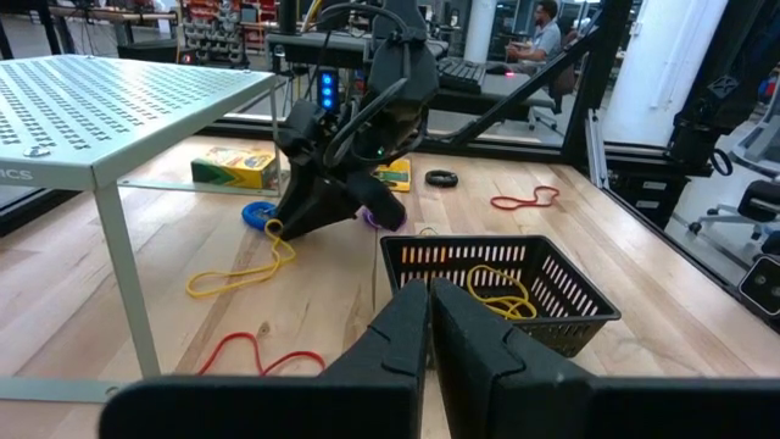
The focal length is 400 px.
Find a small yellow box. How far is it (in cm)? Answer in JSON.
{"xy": [239, 168], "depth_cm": 52.8}
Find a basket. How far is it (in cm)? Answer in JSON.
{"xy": [562, 331], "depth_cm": 27.2}
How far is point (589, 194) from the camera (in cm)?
63.4
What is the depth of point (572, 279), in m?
0.319
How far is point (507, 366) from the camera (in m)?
0.061
